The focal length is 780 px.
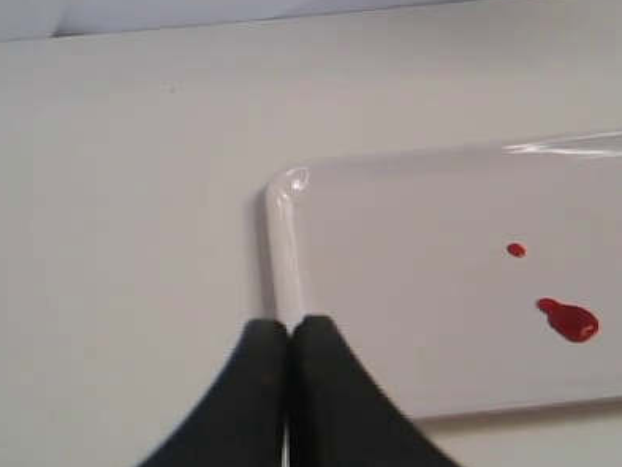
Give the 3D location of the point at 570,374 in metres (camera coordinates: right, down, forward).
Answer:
(0.108, 0.059, 0.335)

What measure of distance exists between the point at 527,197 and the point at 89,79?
0.344 m

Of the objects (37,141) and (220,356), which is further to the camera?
(37,141)

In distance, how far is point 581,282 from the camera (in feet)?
1.240

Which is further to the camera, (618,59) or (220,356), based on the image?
(618,59)

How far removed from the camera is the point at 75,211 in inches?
17.82

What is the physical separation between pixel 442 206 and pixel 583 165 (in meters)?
0.090

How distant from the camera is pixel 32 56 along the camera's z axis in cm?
63.3

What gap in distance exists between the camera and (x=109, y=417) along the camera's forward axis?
0.331 meters

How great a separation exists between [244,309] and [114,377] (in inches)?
2.69

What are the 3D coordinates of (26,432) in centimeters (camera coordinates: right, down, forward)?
(-11.9, 8.3, 32.8)

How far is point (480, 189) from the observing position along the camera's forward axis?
17.37 inches

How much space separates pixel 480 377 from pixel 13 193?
0.300m

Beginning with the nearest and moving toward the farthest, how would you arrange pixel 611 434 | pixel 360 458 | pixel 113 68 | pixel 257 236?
pixel 360 458, pixel 611 434, pixel 257 236, pixel 113 68

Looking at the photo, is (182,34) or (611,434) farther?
(182,34)

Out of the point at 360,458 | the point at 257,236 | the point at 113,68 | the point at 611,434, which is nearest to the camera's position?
the point at 360,458

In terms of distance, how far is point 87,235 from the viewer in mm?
434

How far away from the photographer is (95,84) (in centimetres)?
58.3

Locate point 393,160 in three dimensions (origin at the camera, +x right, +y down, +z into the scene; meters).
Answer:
(0.049, -0.043, 0.464)

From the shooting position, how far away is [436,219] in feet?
1.389

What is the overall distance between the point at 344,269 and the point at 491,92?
210 mm

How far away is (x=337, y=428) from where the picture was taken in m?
0.087

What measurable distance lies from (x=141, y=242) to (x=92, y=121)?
15.3cm
